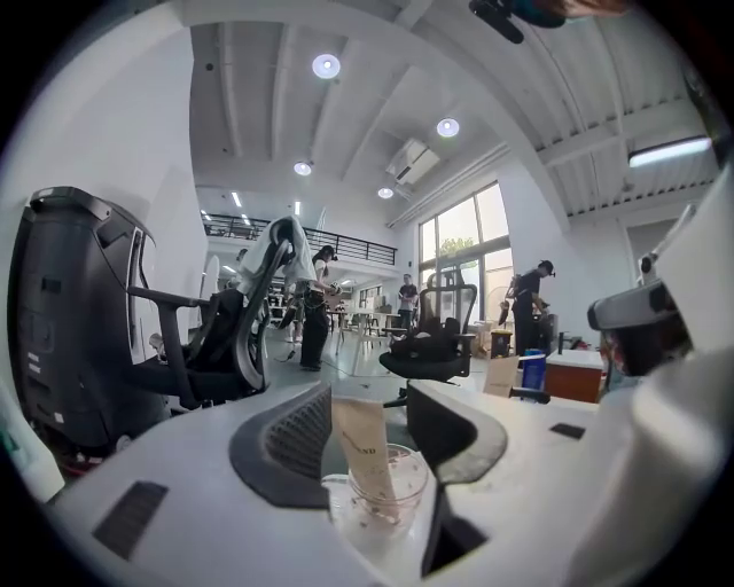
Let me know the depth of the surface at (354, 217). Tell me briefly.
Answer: In camera coordinates, the surface at (354, 217) has a depth of 234.4 inches.
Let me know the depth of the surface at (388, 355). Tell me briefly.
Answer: In camera coordinates, the surface at (388, 355) has a depth of 45.2 inches.
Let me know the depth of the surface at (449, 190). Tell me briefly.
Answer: In camera coordinates, the surface at (449, 190) has a depth of 168.5 inches.
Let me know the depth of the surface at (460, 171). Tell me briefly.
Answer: In camera coordinates, the surface at (460, 171) has a depth of 141.3 inches.
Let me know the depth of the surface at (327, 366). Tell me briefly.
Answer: In camera coordinates, the surface at (327, 366) has a depth of 85.4 inches.
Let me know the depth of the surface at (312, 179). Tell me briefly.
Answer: In camera coordinates, the surface at (312, 179) has a depth of 202.0 inches.
